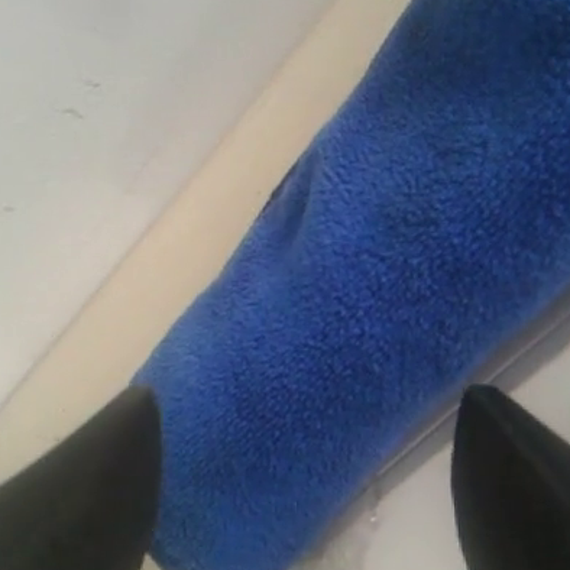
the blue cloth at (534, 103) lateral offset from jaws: right: 0.034 m
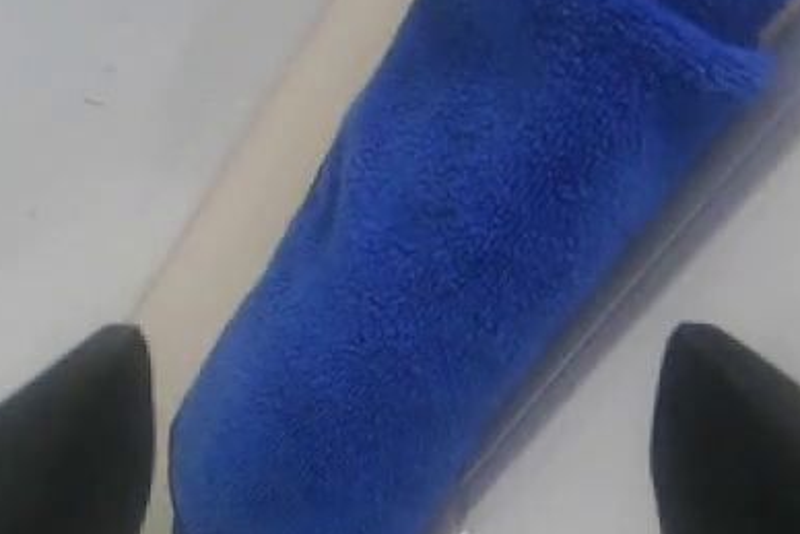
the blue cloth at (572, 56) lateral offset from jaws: right: 0.023 m
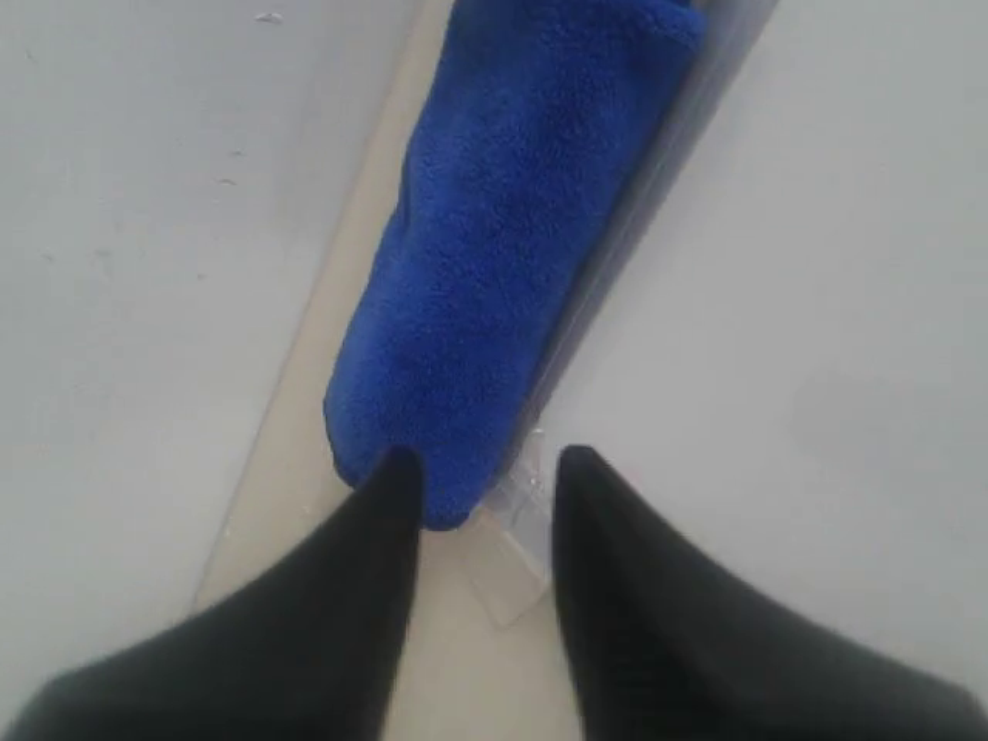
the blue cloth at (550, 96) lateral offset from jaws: right: 0.011 m
